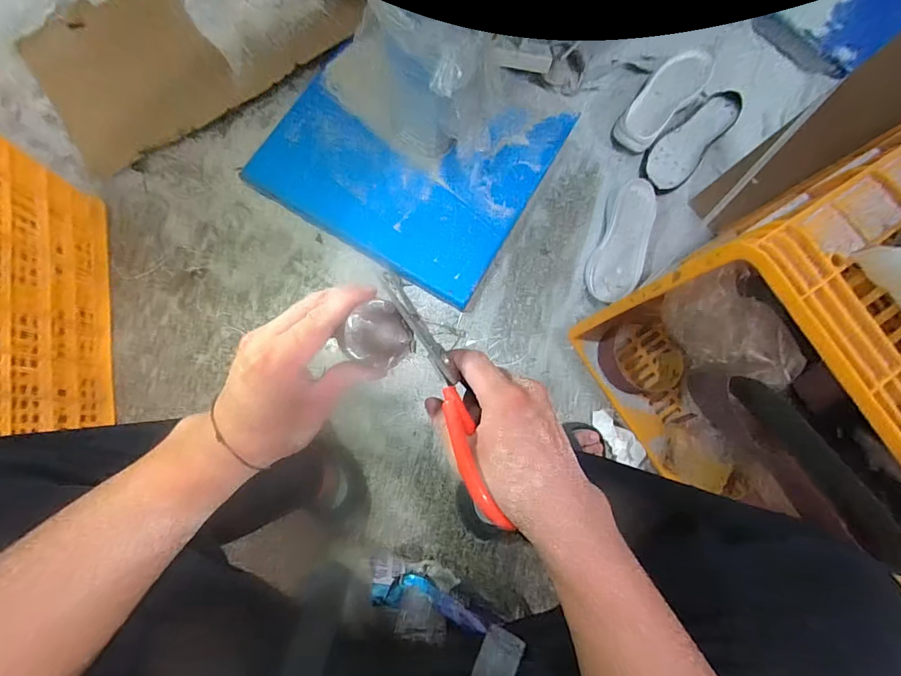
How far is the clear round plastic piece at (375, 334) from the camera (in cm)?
26.3
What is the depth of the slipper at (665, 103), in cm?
87.4
